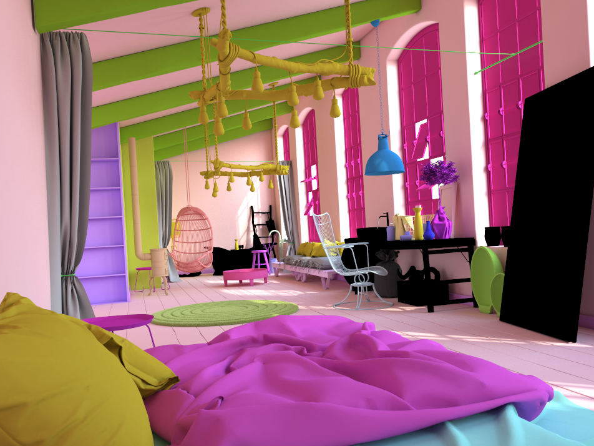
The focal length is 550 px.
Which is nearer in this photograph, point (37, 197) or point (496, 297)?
point (37, 197)

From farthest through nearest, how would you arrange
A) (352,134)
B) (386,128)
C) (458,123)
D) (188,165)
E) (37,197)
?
(188,165) → (352,134) → (386,128) → (458,123) → (37,197)

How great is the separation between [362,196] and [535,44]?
4.84 metres

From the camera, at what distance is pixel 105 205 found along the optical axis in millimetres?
9112

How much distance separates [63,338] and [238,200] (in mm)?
13355

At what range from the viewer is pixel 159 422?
2151 mm

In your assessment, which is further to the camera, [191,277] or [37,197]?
[191,277]

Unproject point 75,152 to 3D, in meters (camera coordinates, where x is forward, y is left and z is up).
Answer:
(4.49, 1.80, 0.58)

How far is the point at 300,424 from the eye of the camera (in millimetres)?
1869

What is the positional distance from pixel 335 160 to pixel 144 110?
390 centimetres

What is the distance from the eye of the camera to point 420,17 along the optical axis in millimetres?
7450

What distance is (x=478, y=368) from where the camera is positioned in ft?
7.67

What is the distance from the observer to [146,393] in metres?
2.38

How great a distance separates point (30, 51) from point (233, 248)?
1111 cm

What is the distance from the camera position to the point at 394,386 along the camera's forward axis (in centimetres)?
218

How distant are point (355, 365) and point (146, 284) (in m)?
9.38

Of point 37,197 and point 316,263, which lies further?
point 316,263

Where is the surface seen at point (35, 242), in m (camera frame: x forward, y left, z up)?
(3.75, 1.78, -0.13)

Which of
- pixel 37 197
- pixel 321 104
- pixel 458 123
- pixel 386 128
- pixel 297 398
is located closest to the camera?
pixel 297 398

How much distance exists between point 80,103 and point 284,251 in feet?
33.8

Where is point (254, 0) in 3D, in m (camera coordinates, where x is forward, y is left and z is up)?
(5.92, 0.45, 2.36)

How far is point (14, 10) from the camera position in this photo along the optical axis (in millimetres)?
3501

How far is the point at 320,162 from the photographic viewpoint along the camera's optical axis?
11.6 m
